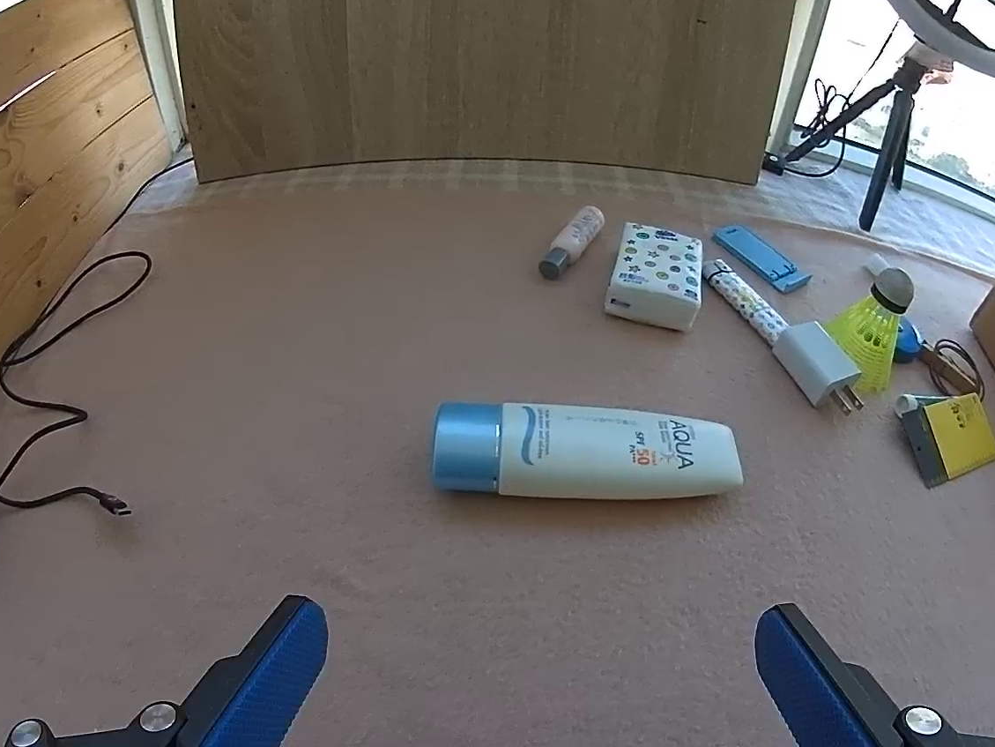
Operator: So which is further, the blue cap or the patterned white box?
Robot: patterned white box
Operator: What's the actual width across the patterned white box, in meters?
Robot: 0.059
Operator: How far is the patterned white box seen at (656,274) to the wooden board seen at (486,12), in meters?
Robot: 0.298
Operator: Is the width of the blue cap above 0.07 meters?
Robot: no
